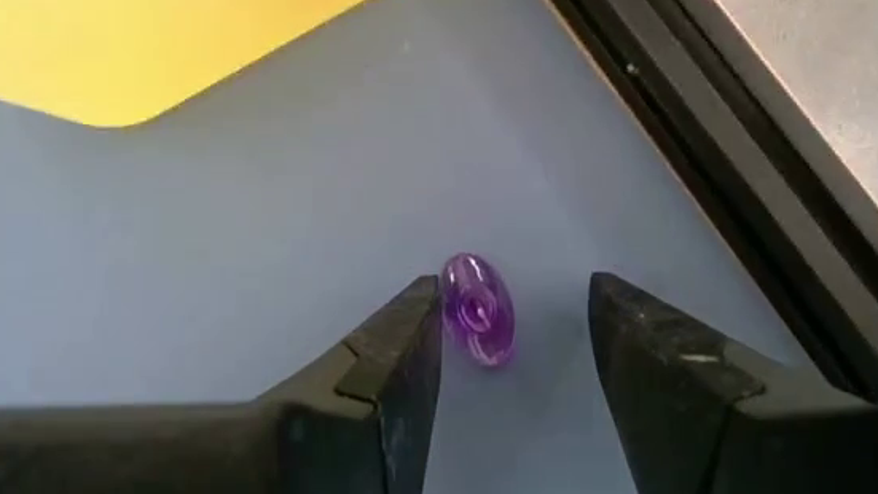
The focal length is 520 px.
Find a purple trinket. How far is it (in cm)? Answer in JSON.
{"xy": [480, 311], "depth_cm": 11.3}
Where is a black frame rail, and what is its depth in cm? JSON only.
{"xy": [705, 172], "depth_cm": 11.7}
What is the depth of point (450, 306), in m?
0.11
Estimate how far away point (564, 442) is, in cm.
11.0
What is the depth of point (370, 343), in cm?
7.5
